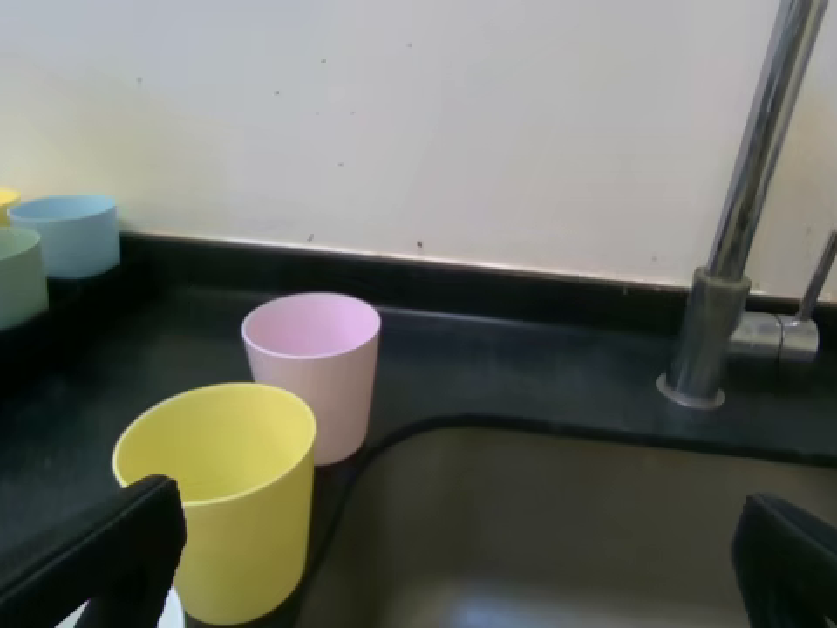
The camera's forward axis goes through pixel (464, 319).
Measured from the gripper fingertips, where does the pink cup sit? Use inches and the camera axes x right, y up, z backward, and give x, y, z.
-3.1, 0.3, -7.6
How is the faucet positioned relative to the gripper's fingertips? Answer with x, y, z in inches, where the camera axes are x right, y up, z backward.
6.9, 3.9, -10.0
